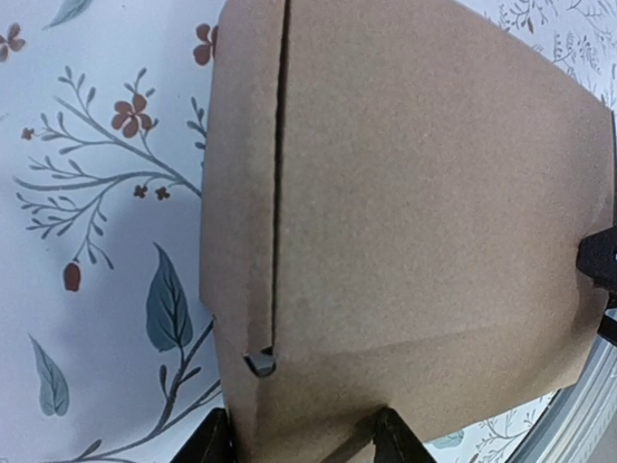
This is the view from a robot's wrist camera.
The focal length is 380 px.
the point at (21,421) observed depth: 8.5 centimeters
the point at (503,128) distance from the point at (523,225): 3.0 centimeters
camera range to the point at (74,358): 9.4 centimeters
measured depth of the point at (440,35): 8.4 centimeters
depth at the point at (523,225): 10.4 centimeters
the point at (548,80)–the point at (221,302) distance: 12.8 centimeters
range to the point at (503,128): 9.7 centimeters
Euclidean the point at (21,421)–the point at (440,35): 16.4 centimeters
